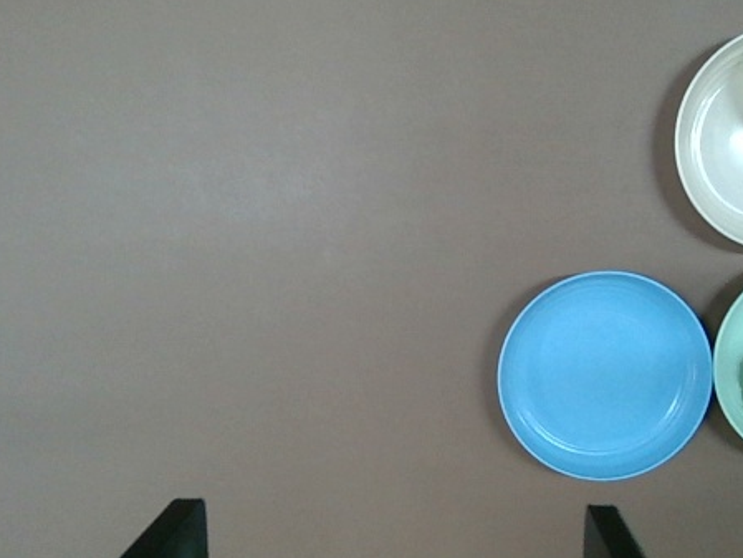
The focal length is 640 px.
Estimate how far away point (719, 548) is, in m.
0.626
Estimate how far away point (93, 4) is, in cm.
58.7
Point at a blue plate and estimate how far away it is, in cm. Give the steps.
Position in the image: (604, 375)
Opposite edges: (497, 376), (712, 376)
Span in pixels = 712 - 497 = 215 px
Actual span ≈ 19.9 cm
Distance = focal length * actual span / span in pixels = 640 * 19.9 / 215 = 59.2 cm
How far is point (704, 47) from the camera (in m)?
0.574
